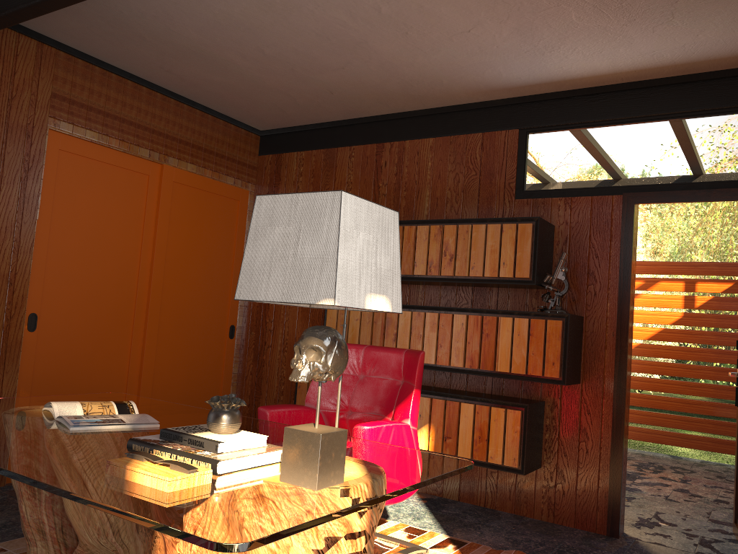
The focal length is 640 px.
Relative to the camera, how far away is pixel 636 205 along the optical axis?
12.1 feet

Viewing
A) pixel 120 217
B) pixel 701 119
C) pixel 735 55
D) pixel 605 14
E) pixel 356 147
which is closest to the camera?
pixel 605 14

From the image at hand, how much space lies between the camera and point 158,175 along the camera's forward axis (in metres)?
4.48

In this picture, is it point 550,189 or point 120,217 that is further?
point 120,217

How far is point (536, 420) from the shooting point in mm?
3676

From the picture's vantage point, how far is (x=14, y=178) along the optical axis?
11.8ft

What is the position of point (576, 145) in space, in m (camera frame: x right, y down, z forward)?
(1.26, -0.80, 3.89)

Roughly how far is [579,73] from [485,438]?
215 centimetres

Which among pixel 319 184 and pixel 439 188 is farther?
pixel 319 184

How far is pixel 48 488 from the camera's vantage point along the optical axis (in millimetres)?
1463

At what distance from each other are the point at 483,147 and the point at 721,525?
2.78m

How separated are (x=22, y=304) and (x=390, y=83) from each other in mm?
2545

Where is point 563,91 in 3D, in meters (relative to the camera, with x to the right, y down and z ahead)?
(1.19, -1.13, 3.92)

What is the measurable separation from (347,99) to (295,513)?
11.3ft

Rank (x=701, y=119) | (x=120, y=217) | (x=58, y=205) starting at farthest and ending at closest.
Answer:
(x=120, y=217)
(x=58, y=205)
(x=701, y=119)

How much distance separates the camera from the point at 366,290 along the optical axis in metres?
1.58

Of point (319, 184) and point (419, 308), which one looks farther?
point (319, 184)

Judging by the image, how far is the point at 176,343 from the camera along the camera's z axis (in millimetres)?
4627

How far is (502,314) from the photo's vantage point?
12.1 feet

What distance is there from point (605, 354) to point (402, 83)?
2038 mm

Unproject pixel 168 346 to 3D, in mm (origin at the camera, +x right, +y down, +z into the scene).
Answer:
(-1433, 497, 4564)

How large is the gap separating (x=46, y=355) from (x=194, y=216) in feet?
4.75

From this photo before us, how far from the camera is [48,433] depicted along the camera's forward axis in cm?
202
